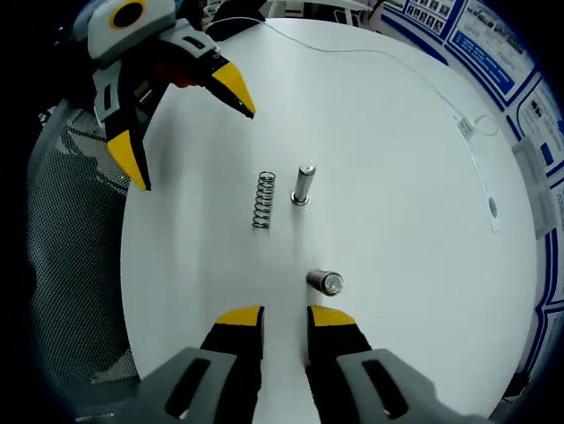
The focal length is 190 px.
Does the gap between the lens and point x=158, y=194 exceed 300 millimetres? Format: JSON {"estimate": false}
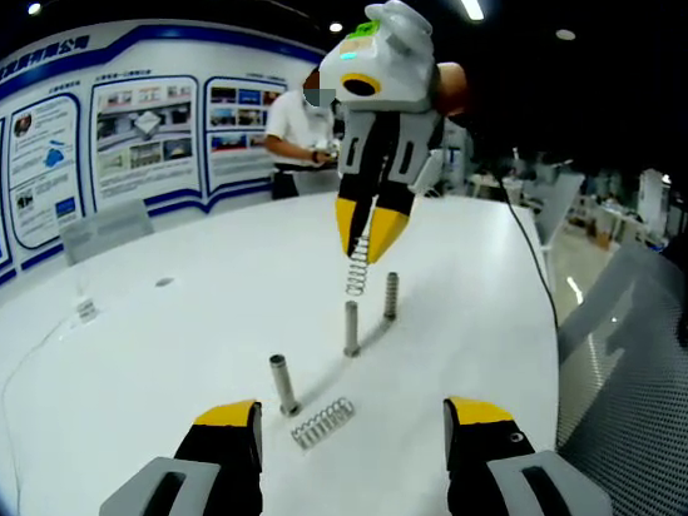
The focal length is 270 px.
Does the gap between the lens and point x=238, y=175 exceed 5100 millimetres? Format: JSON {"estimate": false}
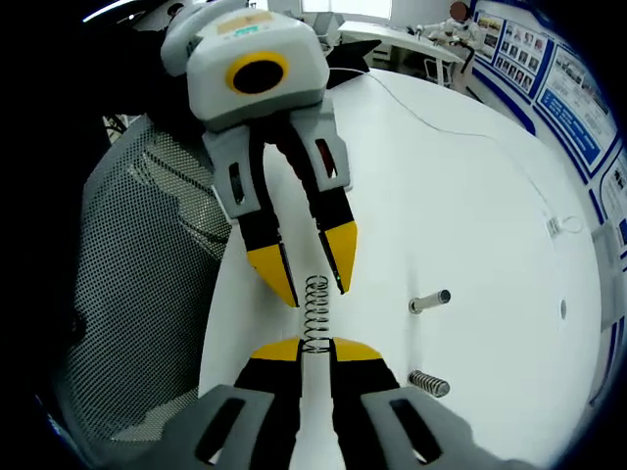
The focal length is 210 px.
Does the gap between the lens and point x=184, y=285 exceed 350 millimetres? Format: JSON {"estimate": false}
